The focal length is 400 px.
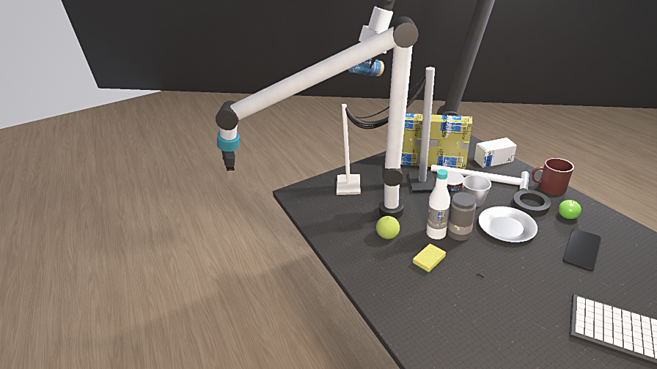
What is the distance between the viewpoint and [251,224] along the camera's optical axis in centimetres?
273.6

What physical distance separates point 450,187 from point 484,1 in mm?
648

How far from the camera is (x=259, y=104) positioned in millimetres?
1108

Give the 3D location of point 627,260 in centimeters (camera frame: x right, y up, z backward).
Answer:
(83.6, -21.2, -112.2)

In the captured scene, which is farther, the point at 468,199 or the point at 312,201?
the point at 312,201

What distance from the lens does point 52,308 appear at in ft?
7.41

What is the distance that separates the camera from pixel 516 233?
4.050ft

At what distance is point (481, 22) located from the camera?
1.41 metres

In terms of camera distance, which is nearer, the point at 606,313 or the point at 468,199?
the point at 606,313

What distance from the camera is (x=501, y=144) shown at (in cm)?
153.8

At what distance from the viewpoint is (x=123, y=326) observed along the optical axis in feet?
6.97

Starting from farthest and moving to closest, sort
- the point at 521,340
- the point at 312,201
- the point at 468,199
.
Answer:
the point at 312,201 > the point at 468,199 > the point at 521,340

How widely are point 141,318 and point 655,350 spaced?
2.17m

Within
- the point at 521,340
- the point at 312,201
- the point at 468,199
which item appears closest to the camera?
the point at 521,340

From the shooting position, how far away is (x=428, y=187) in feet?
4.75

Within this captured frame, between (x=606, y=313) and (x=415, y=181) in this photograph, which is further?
(x=415, y=181)

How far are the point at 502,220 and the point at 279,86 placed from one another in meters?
0.82

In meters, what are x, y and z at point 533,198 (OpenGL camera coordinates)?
(0.699, -0.046, -1.367)

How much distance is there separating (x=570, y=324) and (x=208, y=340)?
1.64m

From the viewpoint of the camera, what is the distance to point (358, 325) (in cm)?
202.0

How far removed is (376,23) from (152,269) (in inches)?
76.91

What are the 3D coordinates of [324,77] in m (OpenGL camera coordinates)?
(-0.011, 0.287, -1.071)

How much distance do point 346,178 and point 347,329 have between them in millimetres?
908
